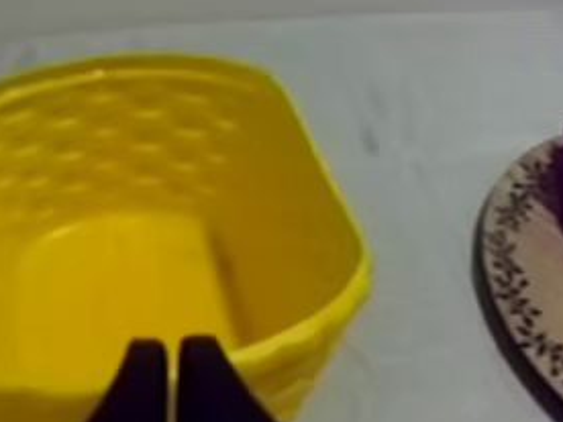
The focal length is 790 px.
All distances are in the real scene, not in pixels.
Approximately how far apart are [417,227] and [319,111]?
0.472ft

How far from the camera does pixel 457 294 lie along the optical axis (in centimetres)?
47.5

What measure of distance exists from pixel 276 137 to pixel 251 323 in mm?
105

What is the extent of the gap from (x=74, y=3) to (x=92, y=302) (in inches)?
13.25

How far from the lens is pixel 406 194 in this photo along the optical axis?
54.2cm

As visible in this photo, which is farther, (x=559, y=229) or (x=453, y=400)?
(x=559, y=229)

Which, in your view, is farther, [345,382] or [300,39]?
[300,39]

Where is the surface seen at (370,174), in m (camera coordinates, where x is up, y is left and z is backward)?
(0.026, -0.063, -0.559)

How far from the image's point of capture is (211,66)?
456mm

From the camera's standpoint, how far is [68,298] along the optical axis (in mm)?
452

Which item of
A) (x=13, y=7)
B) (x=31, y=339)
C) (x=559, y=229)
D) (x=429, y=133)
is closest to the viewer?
(x=31, y=339)

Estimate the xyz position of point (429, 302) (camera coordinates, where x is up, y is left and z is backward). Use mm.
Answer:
(-55, -90, -470)

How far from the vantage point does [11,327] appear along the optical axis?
0.424 m

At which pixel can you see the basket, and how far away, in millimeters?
(78, 121), 462 millimeters

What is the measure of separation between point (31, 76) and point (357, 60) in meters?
0.323

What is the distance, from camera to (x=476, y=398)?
416 millimetres

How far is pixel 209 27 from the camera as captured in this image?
0.707m

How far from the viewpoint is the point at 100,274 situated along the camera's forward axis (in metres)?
0.470
